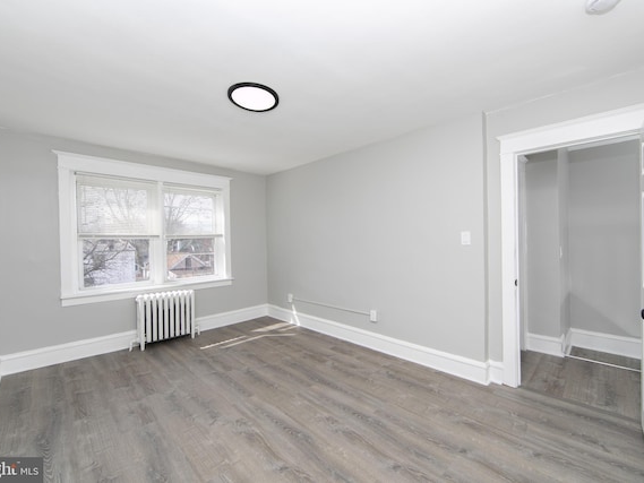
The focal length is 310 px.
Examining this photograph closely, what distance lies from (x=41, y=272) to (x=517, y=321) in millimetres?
4573

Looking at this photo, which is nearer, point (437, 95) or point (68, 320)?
point (437, 95)

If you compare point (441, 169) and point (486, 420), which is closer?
point (486, 420)

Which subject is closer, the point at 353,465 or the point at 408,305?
the point at 353,465

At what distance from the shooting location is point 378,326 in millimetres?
3550

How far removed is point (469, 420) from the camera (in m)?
2.15

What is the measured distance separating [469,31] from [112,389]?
369 centimetres

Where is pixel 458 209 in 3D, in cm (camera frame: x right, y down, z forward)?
(126, -29, 283)

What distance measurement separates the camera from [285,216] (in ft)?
15.7

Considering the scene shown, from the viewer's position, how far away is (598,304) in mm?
3455

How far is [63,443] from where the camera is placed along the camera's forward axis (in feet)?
6.54

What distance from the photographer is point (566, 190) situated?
11.6 feet

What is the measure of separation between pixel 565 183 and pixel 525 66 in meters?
2.14

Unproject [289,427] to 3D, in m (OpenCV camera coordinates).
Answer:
(-0.22, 1.28, 2.14)

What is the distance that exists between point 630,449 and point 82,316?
4.77 m

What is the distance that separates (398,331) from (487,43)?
264 centimetres

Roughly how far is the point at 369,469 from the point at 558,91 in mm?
2896

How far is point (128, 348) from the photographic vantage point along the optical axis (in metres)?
3.71

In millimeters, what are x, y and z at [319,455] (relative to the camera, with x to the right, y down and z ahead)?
(-11, 1277, 1859)

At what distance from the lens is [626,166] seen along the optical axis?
3.28 m

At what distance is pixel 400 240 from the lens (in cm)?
330

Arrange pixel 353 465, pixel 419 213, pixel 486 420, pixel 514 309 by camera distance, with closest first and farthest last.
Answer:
pixel 353 465 < pixel 486 420 < pixel 514 309 < pixel 419 213

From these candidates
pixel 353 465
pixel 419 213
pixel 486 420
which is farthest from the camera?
pixel 419 213
